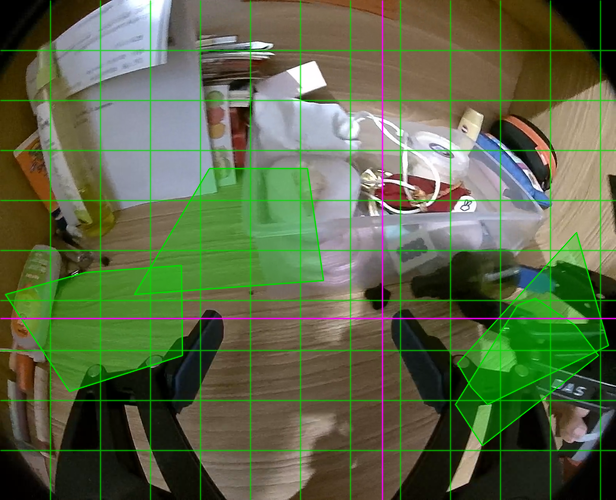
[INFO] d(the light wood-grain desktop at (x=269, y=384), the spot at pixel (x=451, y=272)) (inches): 5
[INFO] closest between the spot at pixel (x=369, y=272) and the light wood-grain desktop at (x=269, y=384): light wood-grain desktop at (x=269, y=384)
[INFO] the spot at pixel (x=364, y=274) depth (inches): 6
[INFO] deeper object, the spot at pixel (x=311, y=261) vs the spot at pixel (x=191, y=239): spot at pixel (x=191, y=239)
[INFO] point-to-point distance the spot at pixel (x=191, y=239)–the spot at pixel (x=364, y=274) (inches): 6
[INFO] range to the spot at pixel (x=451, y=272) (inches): 5
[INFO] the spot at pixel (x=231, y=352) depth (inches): 5
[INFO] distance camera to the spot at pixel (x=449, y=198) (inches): 6
